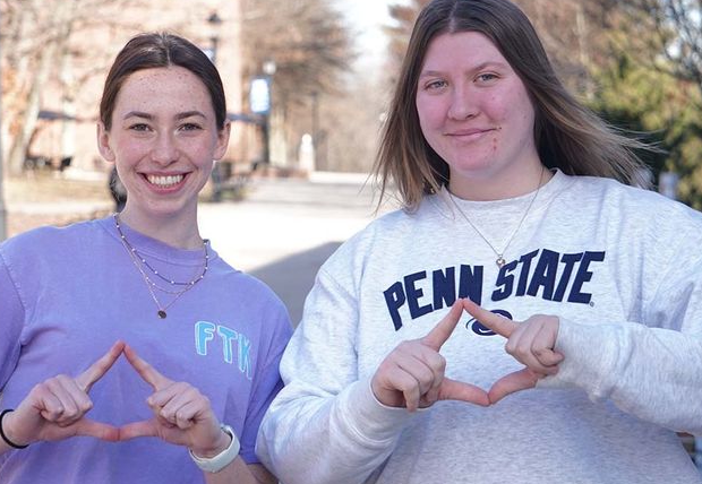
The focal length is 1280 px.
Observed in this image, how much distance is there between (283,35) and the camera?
5301 cm

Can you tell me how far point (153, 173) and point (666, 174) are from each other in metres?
10.5

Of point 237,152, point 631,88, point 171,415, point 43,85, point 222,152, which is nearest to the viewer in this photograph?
point 171,415

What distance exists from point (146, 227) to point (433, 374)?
2.80 ft

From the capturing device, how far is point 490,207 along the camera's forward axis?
2695 mm

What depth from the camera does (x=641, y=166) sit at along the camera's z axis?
10.2 feet

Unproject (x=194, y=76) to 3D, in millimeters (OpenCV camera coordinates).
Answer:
(-339, -359, 2761)

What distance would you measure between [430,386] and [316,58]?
61045 millimetres

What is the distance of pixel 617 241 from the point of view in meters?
2.57

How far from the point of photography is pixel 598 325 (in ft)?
7.60

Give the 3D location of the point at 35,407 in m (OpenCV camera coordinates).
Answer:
(-0.57, 0.30, 2.33)

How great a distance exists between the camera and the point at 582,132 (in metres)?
2.80

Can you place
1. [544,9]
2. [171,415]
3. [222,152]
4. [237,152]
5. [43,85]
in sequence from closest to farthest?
[171,415] < [222,152] < [544,9] < [43,85] < [237,152]

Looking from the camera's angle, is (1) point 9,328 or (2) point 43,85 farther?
(2) point 43,85

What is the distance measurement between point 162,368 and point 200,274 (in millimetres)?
268

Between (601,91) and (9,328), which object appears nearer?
(9,328)

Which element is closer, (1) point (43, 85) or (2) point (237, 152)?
(1) point (43, 85)

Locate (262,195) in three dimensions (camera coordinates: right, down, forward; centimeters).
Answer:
(-237, -125, 3415)

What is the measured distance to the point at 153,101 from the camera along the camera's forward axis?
2710mm

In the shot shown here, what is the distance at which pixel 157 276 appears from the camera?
2.73 meters

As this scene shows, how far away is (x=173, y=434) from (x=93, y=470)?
0.87ft

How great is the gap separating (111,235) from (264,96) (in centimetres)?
3781

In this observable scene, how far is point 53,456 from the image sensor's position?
2.55m
